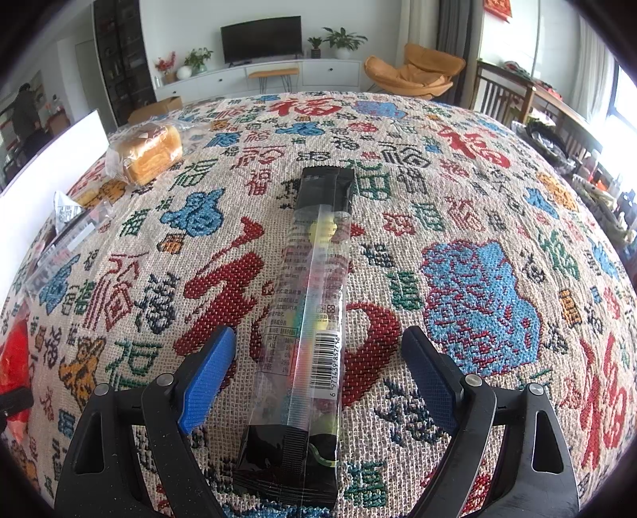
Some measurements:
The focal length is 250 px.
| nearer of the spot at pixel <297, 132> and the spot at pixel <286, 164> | the spot at pixel <286, 164> |
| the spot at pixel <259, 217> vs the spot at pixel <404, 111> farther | the spot at pixel <404, 111> |
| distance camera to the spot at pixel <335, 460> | 73 millimetres |
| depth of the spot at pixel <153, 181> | 221 millimetres |
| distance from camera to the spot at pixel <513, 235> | 159 millimetres |
